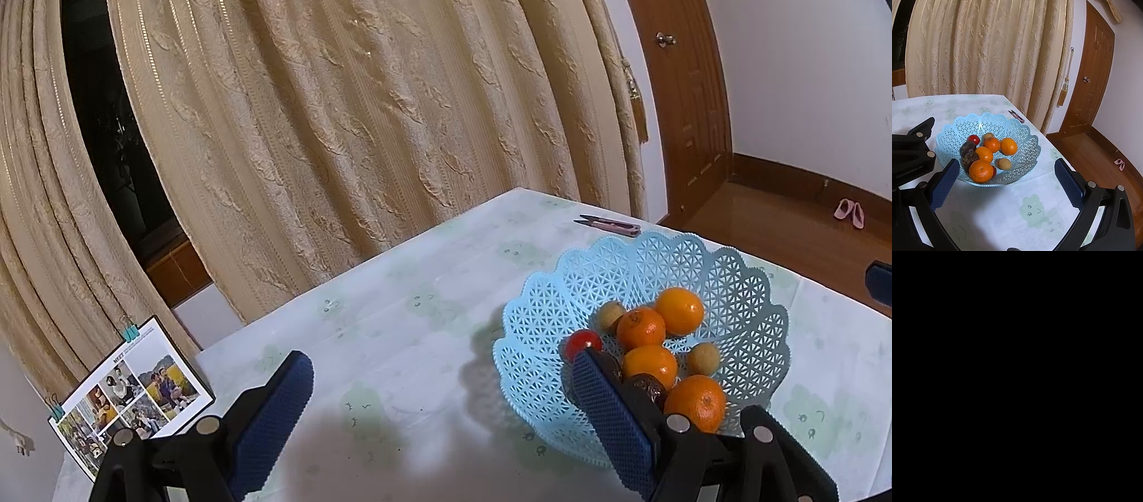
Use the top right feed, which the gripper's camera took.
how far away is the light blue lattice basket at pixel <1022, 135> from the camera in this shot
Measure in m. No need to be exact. Close to 0.30 m.
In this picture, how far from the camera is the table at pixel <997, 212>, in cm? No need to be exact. Close to 15 cm.
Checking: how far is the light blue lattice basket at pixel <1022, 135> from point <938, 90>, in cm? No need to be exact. Just about 62 cm.
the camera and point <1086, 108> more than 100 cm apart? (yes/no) Yes.
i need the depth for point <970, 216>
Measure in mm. Depth: 136 mm.
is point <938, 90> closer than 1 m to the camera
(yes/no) Yes.
